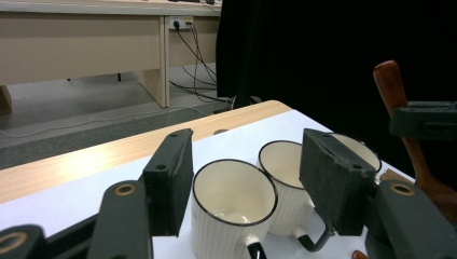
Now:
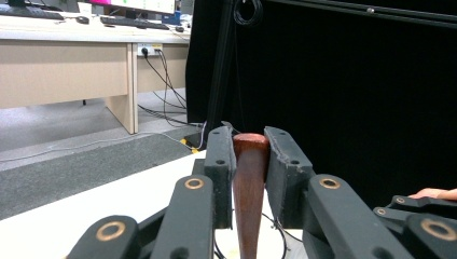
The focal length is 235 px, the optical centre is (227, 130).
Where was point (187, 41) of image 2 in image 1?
[218, 13]
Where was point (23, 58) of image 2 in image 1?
[67, 32]
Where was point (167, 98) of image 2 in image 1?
[197, 75]
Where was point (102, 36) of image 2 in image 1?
[135, 8]
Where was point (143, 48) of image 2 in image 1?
[175, 21]
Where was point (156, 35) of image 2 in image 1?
[188, 7]
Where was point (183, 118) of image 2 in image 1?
[213, 93]
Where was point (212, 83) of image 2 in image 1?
[243, 56]
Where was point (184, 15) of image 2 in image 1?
out of view
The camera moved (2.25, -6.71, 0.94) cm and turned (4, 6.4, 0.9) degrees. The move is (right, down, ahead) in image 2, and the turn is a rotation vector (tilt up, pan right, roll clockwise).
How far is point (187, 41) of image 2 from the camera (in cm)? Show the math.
In image 1: (218, 13)
Lens distortion: small
Corrected for the turn = (218, 13) rotated by (-4, -6.4, -0.9) degrees = (191, 32)
Shift in y = 32 - 41 = -9 px, too small to triangulate
Depth ~ 167.2 cm
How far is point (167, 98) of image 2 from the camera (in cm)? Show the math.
In image 1: (197, 75)
Lens distortion: small
Corrected for the turn = (197, 75) rotated by (-4, -6.4, -0.9) degrees = (170, 92)
Shift in y = 92 - 98 = -6 px, too small to triangulate
Depth ~ 244.8 cm
